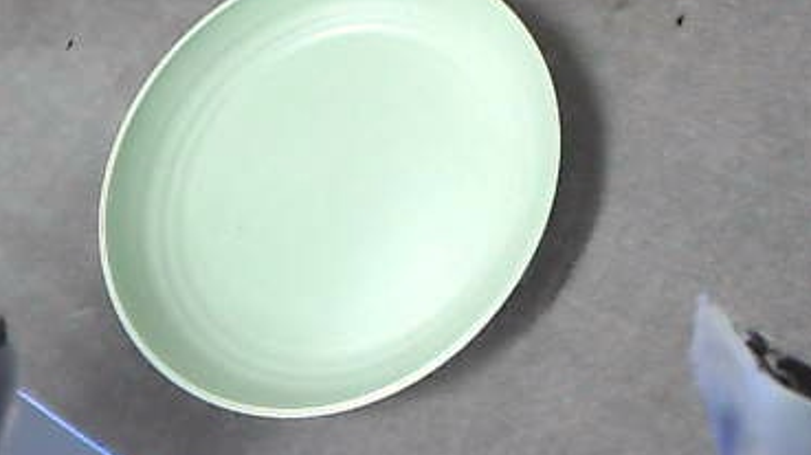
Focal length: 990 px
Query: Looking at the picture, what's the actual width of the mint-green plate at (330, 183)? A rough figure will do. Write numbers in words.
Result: Twenty centimetres.
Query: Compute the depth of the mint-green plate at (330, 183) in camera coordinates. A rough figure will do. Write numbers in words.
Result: Forty-one centimetres.
